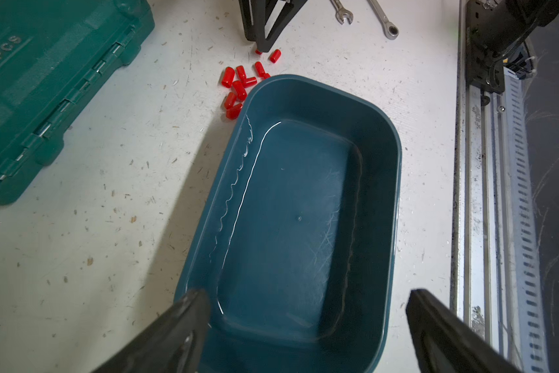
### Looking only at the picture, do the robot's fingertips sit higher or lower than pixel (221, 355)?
higher

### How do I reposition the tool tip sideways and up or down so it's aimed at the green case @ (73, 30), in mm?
left 209 mm and up 109 mm

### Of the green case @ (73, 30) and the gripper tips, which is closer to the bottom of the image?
the gripper tips

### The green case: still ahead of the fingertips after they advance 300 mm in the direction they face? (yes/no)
no

